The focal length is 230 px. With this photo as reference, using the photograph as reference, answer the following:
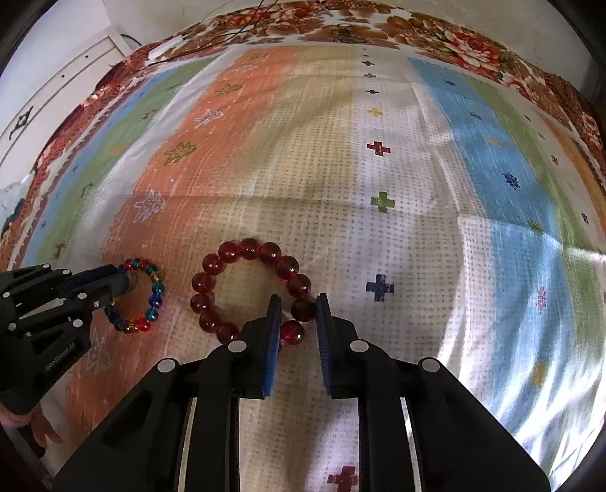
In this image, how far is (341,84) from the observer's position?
0.232 m

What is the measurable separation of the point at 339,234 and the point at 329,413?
0.103m

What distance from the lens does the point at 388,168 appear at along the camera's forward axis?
6.33 inches

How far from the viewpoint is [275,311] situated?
102 mm

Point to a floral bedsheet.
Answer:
(417, 27)

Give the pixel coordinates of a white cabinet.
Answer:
(57,87)

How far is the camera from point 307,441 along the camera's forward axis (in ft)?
0.294

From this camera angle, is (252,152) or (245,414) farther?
(252,152)

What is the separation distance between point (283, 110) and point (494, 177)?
219 millimetres

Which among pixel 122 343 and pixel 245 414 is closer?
pixel 245 414

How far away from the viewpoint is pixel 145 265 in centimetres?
14.3

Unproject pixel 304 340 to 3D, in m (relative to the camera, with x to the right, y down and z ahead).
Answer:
(0.001, 0.048, 0.116)

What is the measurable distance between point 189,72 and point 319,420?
0.547 m

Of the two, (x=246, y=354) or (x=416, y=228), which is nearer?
(x=246, y=354)

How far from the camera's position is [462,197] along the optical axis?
0.143 meters

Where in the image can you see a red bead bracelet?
(227, 256)

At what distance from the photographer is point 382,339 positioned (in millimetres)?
110

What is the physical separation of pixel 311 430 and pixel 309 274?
0.287ft

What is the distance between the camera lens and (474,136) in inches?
7.08

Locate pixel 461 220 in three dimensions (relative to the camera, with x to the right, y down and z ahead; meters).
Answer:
(0.111, -0.019, 0.134)
